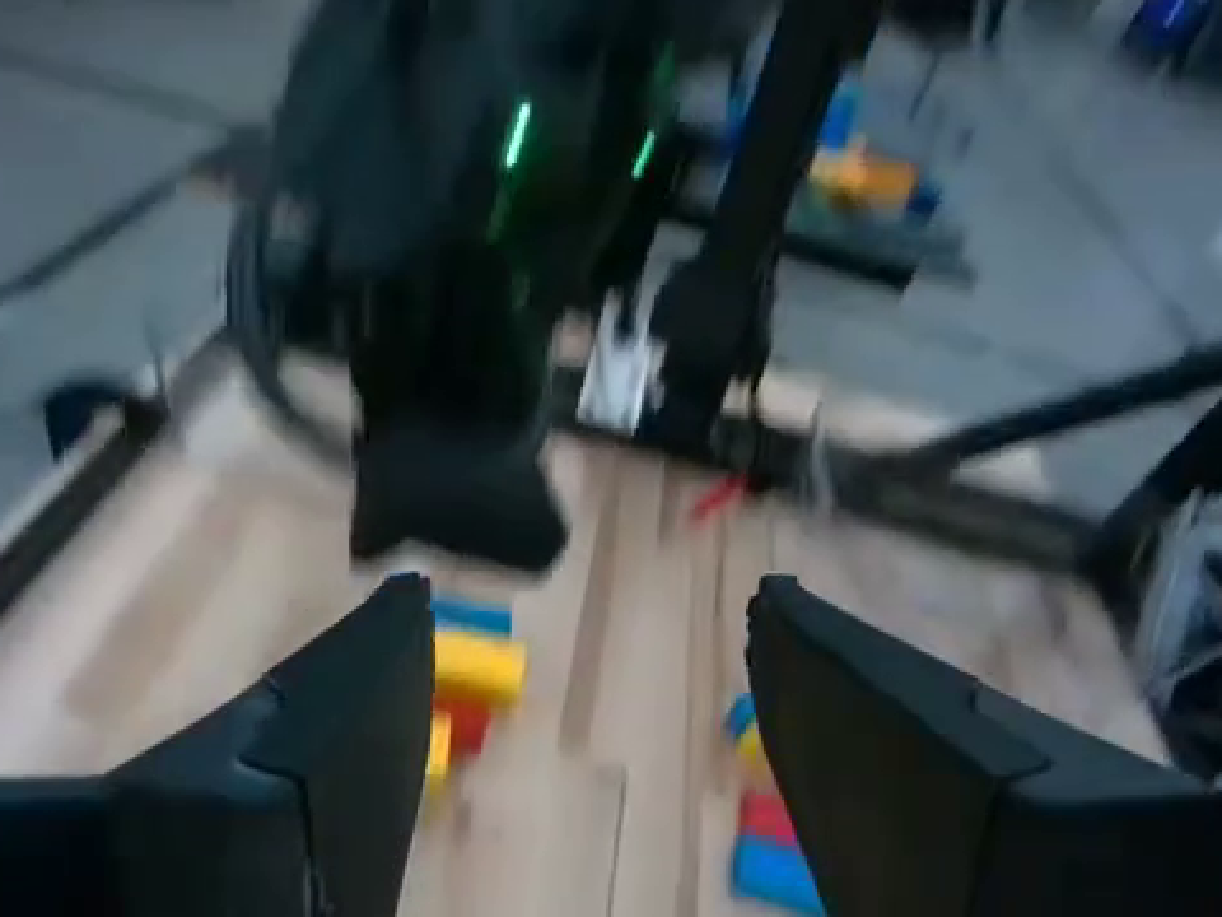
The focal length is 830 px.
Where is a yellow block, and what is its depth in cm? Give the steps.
Pixel: (479, 663)
Opposite edges: (472, 698), (483, 638)
Size in the image = sqrt((483 - 472)^2 + (698 - 638)^2) = 61 px
True size ≈ 3.4 cm
Depth = focal length * true size / size in the image = 830 * 3.4 / 61 = 46.3 cm
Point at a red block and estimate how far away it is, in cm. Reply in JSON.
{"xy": [762, 816], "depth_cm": 44.7}
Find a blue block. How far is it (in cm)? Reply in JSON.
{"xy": [770, 867], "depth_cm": 42.5}
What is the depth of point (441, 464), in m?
0.233
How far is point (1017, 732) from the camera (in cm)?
6.5
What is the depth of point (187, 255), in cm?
231.7
